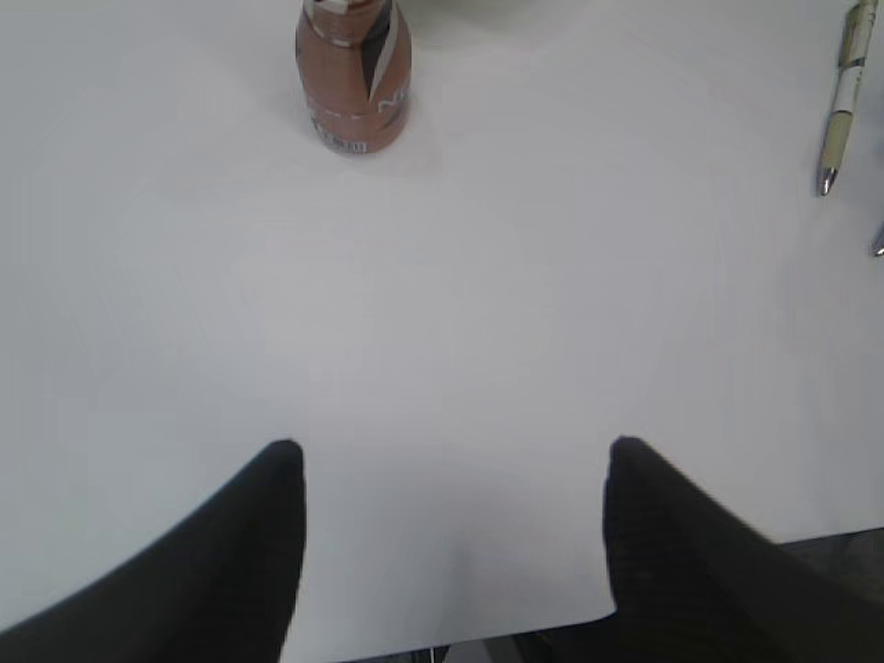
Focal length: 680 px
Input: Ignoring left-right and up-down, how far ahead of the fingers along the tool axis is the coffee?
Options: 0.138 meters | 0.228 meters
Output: 0.228 meters
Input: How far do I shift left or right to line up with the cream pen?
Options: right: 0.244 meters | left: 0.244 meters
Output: right: 0.244 meters
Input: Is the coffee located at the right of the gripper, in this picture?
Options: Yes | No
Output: No
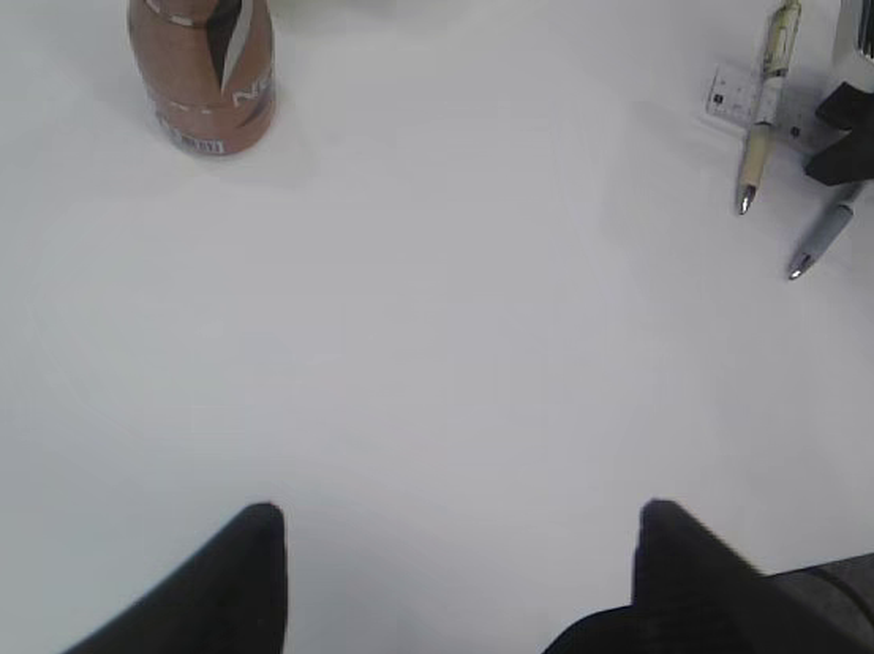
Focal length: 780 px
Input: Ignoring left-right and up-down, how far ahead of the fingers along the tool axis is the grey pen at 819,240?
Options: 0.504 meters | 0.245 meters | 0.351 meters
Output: 0.351 meters
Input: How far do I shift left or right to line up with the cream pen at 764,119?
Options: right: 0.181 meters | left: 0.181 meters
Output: right: 0.181 meters
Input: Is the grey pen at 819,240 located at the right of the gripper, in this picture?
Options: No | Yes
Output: Yes
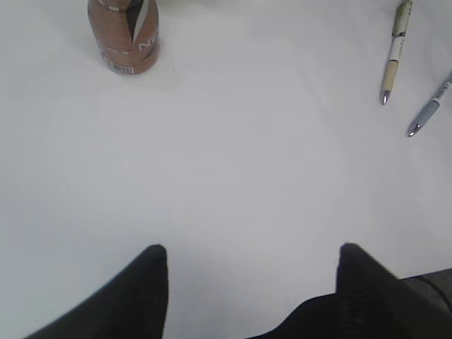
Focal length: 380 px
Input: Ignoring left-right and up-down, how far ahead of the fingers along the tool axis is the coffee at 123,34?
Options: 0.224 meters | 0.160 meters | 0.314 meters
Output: 0.224 meters
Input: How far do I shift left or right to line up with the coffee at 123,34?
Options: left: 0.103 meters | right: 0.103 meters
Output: left: 0.103 meters
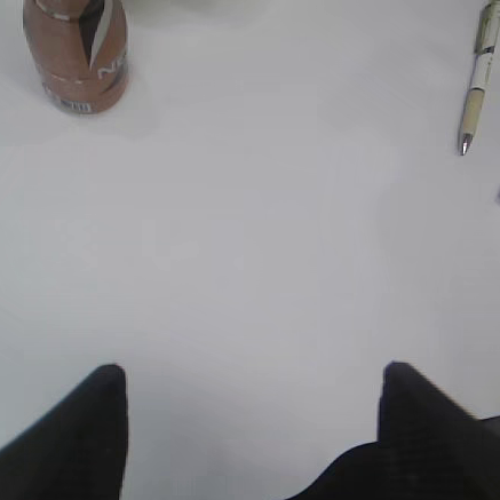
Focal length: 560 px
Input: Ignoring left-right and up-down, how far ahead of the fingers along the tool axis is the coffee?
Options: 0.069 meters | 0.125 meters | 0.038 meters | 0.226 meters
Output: 0.226 meters
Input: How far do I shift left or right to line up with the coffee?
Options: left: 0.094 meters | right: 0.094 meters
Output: left: 0.094 meters
